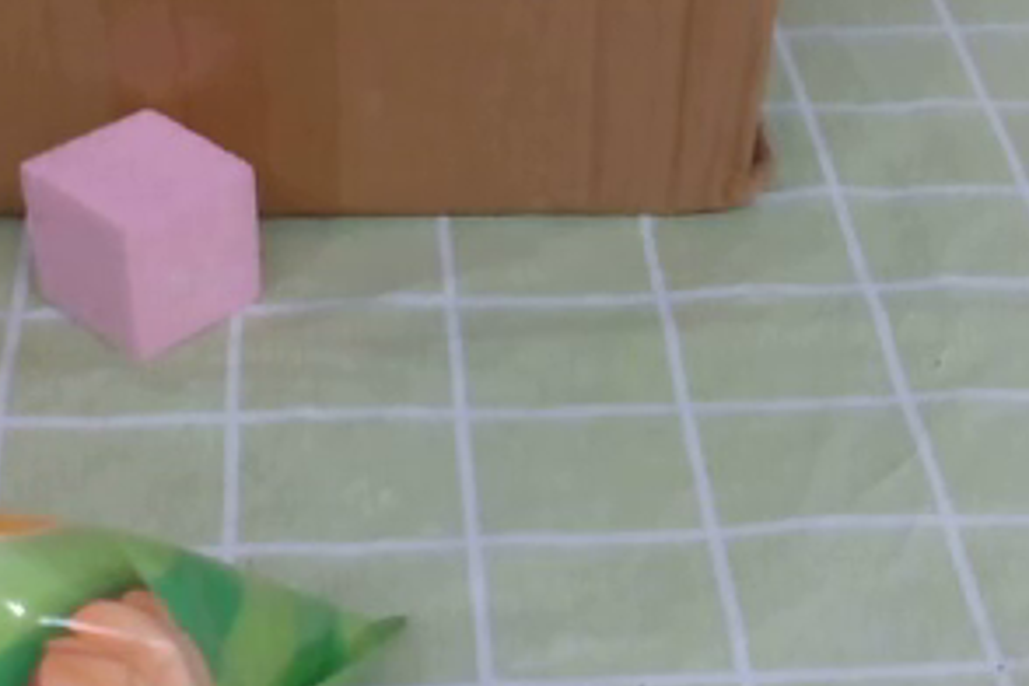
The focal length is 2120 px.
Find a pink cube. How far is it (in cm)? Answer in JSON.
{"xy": [145, 211], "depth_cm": 45.3}
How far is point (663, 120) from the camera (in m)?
0.499
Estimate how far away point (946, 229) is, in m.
0.518
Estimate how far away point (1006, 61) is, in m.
0.578
